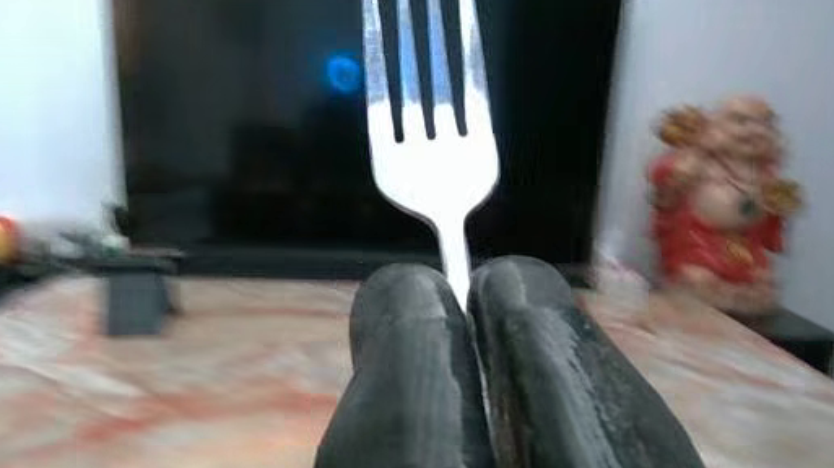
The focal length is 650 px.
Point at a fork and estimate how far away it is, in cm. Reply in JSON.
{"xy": [438, 177], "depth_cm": 12.2}
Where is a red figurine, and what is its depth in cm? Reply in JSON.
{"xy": [730, 177], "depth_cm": 142.2}
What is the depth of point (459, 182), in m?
0.121
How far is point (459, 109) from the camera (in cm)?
13.6
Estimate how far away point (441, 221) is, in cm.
11.9
